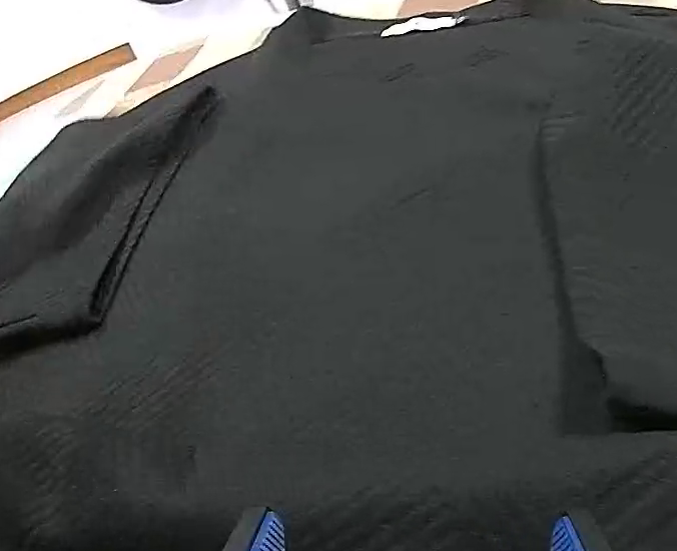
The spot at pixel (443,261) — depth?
roughly 253 millimetres
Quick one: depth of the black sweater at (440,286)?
roughly 244 millimetres
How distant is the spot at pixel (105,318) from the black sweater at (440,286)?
roughly 177 millimetres
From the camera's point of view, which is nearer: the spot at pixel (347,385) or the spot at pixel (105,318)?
the spot at pixel (347,385)
